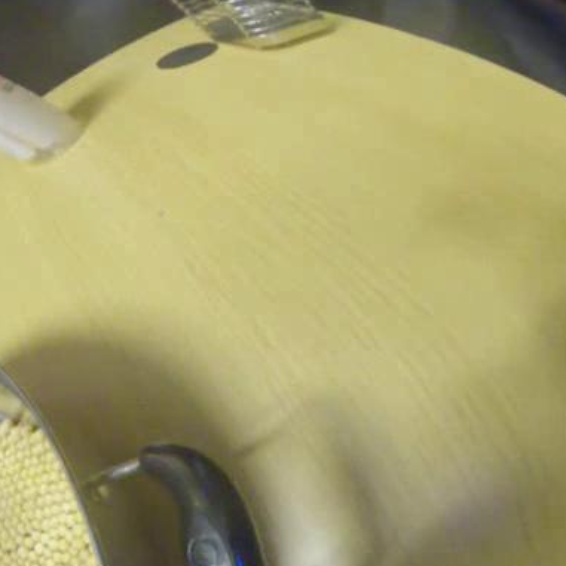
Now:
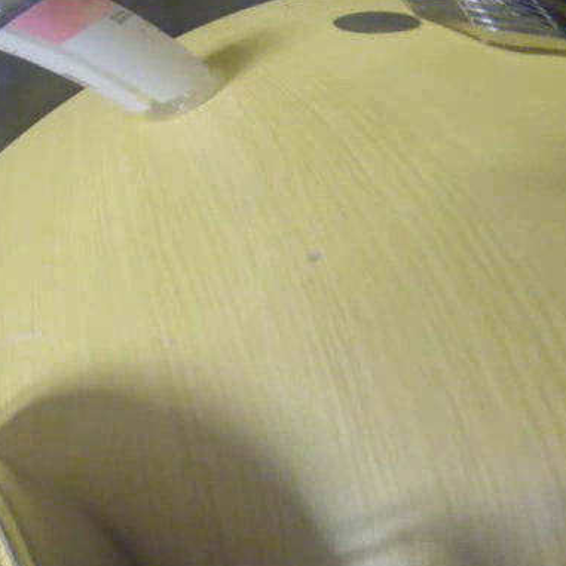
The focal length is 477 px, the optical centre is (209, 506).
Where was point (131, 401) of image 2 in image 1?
[74, 346]
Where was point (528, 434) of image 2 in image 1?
[332, 271]
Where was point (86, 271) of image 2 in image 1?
[19, 281]
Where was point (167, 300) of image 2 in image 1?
[85, 279]
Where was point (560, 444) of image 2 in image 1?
[355, 269]
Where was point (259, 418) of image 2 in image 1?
[166, 321]
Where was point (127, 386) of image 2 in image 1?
[69, 338]
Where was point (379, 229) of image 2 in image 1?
[213, 200]
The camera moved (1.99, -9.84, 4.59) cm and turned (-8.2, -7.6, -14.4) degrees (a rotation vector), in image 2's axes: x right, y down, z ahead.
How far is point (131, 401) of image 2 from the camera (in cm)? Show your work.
In image 1: (74, 346)
Lens distortion: too large to triangulate
Depth: about 18.7 cm
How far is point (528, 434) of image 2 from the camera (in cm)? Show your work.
In image 1: (332, 271)
Lens distortion: too large to triangulate
Depth: about 10.8 cm
